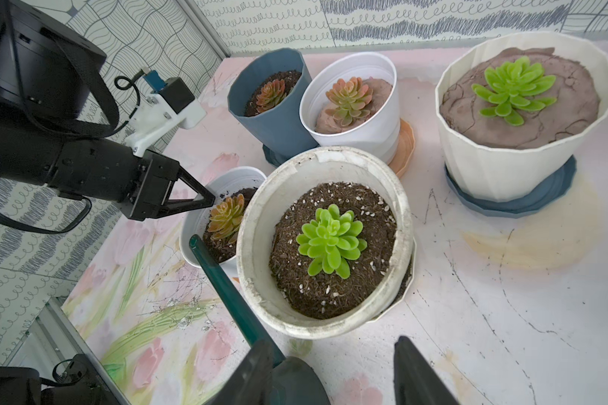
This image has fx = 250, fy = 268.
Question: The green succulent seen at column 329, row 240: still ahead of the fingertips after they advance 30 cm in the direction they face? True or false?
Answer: False

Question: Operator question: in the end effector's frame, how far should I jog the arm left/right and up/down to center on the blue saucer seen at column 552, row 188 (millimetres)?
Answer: 250 mm to the right; 23 mm down

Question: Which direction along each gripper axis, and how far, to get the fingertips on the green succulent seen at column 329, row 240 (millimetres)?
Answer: 2 mm to the left; 37 mm down; 125 mm forward

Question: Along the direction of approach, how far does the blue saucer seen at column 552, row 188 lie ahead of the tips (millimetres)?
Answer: 203 mm

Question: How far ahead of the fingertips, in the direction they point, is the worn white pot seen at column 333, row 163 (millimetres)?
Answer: 180 mm

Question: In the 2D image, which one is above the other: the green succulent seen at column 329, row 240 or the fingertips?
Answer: The green succulent seen at column 329, row 240

